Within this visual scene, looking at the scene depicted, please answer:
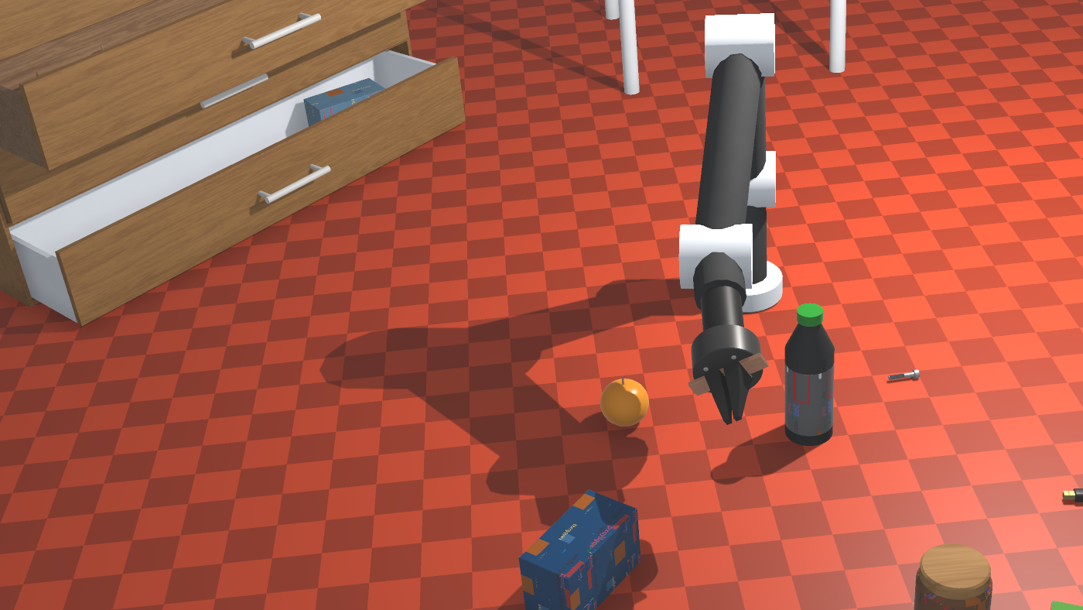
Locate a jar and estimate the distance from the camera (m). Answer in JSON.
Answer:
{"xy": [953, 579], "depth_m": 1.348}

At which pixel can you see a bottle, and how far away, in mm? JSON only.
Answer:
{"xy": [809, 379], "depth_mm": 1681}

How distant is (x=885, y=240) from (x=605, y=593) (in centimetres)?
83.2

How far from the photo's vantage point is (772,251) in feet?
6.970

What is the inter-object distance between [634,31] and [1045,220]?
0.820m

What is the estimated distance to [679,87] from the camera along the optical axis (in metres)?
2.644

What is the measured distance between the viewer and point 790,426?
1.735 m

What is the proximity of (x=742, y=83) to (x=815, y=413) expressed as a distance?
0.402m

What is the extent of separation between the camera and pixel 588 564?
4.901ft

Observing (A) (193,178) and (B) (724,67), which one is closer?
(B) (724,67)

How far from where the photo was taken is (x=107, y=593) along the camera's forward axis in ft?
5.336

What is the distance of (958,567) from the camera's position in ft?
4.464

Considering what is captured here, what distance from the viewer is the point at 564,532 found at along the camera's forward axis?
5.014 ft

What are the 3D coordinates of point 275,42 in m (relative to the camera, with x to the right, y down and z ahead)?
(-0.399, -0.393, 2.152)

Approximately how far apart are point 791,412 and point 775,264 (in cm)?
41.8

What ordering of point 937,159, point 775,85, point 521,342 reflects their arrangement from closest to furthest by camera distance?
point 521,342, point 937,159, point 775,85

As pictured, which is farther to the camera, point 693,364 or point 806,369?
point 806,369

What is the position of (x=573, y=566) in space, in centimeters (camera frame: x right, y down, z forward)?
(3.3, 26.9, 148.3)

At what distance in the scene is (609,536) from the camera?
1.517 m
